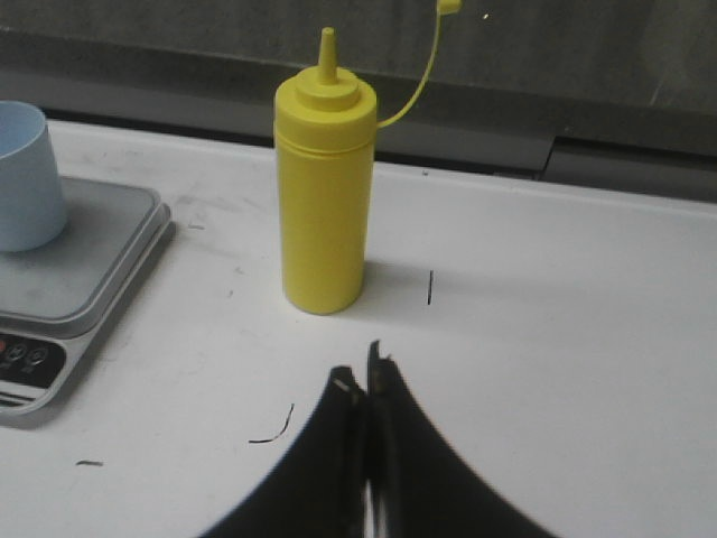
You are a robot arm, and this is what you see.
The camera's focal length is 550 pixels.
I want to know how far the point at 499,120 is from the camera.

roughly 514 millimetres

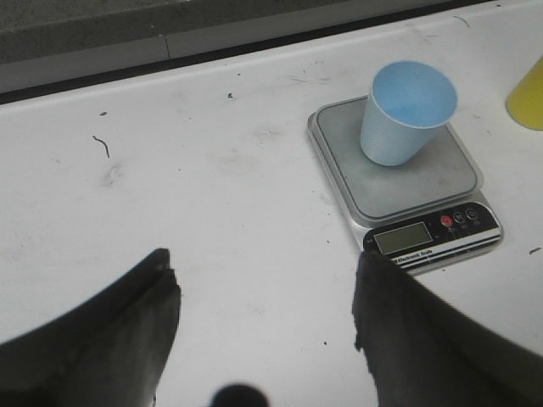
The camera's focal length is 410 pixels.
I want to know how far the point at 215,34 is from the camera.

roughly 502 millimetres

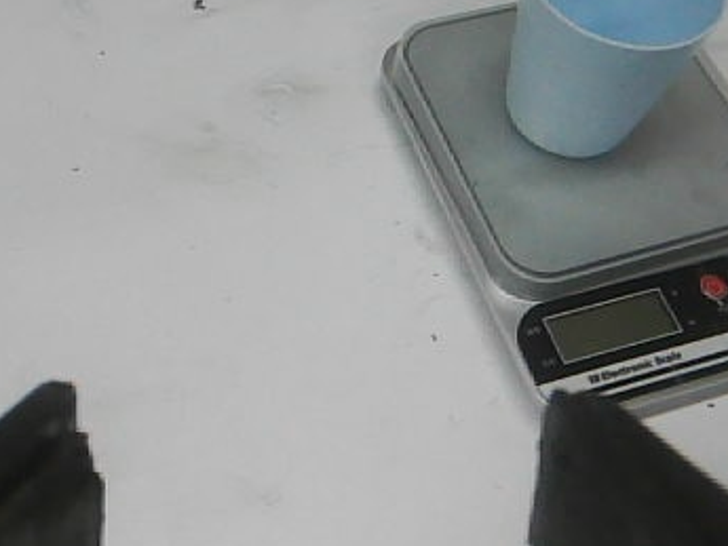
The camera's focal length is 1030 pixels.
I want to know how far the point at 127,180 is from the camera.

roughly 459 millimetres

